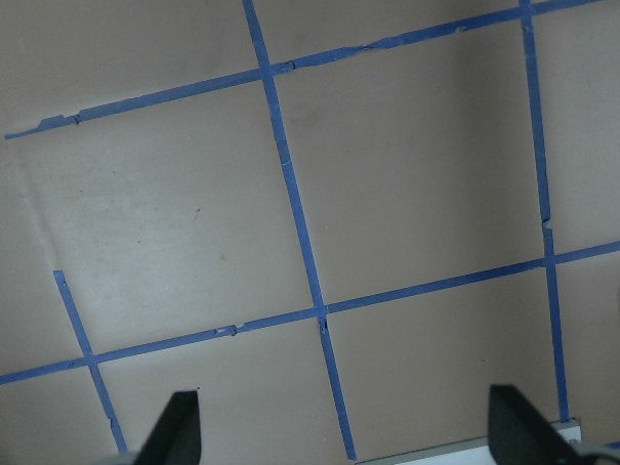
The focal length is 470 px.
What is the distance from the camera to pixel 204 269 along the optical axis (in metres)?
0.478

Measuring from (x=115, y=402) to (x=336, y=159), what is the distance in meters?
0.352

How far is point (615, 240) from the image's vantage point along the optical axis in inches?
18.90

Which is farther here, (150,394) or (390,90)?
(150,394)

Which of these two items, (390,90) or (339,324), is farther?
(339,324)

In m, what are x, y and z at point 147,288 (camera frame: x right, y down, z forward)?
(-0.165, 0.057, 0.482)

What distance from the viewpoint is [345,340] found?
19.78 inches

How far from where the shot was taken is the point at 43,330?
0.491m

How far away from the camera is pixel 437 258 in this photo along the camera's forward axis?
1.577ft

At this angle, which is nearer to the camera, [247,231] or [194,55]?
[194,55]

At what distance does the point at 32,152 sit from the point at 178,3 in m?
0.195

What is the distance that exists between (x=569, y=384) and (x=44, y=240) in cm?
57.2

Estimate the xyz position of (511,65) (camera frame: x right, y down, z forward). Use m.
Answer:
(0.186, -0.154, 0.433)

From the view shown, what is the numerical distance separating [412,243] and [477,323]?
114mm

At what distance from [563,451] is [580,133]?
420 millimetres

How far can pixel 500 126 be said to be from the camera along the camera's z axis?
0.447 meters

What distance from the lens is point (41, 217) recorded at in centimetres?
46.0

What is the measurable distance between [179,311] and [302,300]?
127 mm

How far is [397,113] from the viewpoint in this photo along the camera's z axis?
1.450 ft

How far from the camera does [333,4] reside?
0.416 meters

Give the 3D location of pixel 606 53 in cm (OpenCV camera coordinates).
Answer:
(27.3, -16.5, 43.2)
